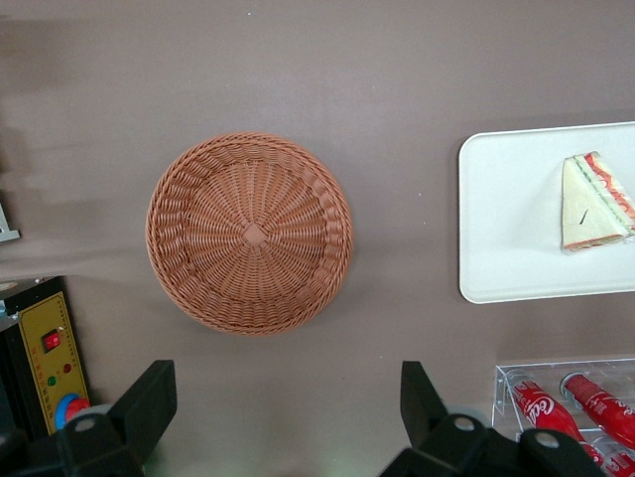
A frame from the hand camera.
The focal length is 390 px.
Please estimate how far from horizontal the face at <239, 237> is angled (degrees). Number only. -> 3
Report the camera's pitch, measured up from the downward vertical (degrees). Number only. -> 11
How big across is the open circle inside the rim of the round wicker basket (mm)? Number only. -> 273
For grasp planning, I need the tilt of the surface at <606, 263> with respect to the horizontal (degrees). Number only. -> 0
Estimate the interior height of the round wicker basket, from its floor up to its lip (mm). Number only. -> 43
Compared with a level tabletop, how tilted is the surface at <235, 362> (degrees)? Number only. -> 0
